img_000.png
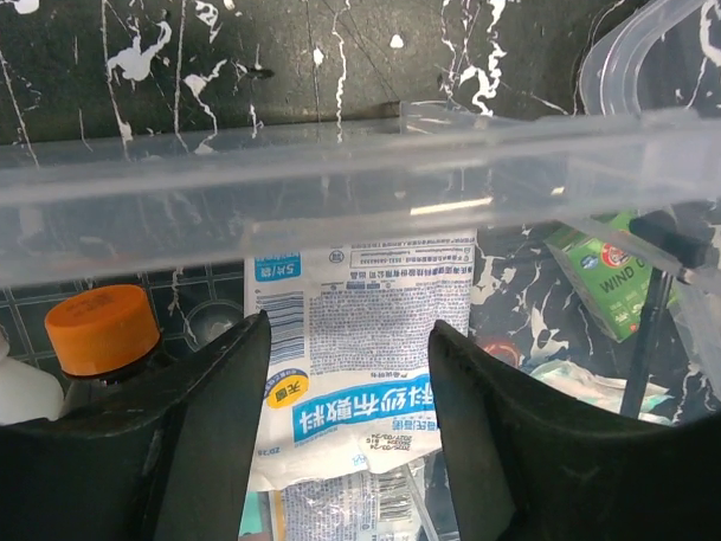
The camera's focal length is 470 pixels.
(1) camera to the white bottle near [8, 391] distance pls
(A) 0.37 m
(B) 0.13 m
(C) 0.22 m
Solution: B
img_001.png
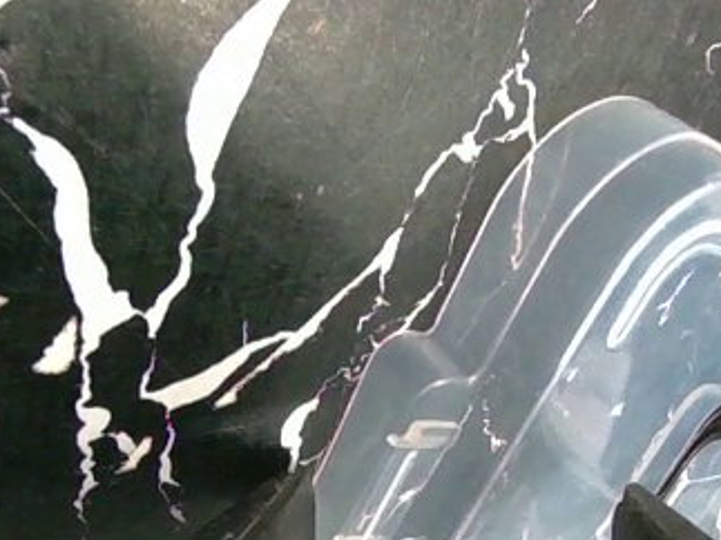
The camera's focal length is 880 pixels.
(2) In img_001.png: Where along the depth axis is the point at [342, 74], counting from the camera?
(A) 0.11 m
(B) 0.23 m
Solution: A
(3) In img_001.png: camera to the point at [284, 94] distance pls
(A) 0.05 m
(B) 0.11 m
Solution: B
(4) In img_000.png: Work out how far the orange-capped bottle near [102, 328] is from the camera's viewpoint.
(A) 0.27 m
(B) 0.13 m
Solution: B
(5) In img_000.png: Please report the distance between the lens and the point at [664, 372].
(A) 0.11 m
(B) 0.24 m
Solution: B
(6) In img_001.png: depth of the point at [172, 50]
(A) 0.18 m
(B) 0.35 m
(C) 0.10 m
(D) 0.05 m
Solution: C
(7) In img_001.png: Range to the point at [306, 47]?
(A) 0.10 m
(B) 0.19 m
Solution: A
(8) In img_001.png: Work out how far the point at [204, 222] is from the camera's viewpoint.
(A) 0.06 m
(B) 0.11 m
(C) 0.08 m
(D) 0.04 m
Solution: B
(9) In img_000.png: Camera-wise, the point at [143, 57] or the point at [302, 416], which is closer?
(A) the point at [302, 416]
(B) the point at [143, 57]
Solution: B
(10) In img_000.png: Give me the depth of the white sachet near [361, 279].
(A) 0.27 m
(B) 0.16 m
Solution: B
